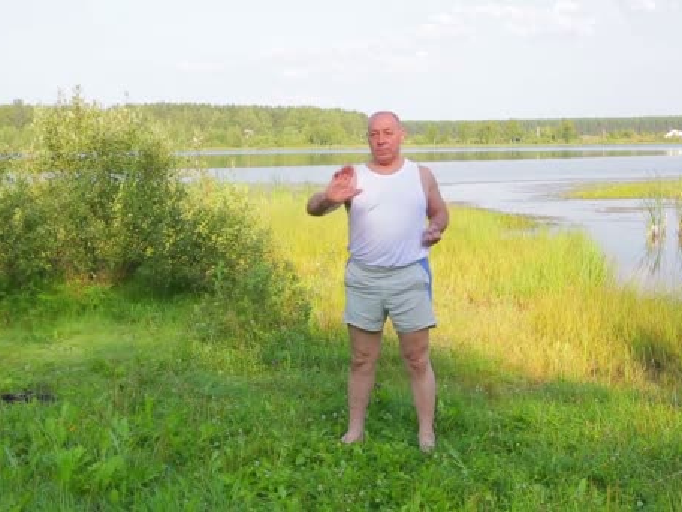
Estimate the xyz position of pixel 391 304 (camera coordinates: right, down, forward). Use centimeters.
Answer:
(26, 25, 416)

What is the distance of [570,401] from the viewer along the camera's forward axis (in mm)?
5475

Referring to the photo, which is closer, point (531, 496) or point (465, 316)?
point (531, 496)

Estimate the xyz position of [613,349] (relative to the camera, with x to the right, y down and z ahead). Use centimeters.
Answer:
(250, 86, 743)

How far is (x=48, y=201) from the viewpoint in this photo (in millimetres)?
9032

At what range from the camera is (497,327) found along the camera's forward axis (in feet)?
26.0

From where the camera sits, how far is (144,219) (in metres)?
9.35

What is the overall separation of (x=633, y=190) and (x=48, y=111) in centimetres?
2176

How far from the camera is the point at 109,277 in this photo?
9649 millimetres

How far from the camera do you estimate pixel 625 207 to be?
23.3 meters

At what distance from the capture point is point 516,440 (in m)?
4.44

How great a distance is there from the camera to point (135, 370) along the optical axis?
6136mm

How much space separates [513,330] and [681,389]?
6.27ft

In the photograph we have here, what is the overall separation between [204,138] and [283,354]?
5.34 meters

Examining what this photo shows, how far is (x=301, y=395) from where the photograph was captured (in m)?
5.41

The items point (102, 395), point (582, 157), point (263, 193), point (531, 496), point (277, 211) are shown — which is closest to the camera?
point (531, 496)

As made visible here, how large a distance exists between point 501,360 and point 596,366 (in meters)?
0.89

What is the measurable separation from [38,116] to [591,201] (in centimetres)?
1929

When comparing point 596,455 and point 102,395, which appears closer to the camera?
point 596,455

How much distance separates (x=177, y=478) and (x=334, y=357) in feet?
9.48

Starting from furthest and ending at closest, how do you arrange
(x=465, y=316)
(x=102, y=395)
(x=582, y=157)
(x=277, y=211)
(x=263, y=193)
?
(x=582, y=157) > (x=263, y=193) > (x=277, y=211) > (x=465, y=316) > (x=102, y=395)

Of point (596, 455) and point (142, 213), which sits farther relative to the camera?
point (142, 213)

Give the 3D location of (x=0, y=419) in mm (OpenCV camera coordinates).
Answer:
(-1852, 892, 4524)
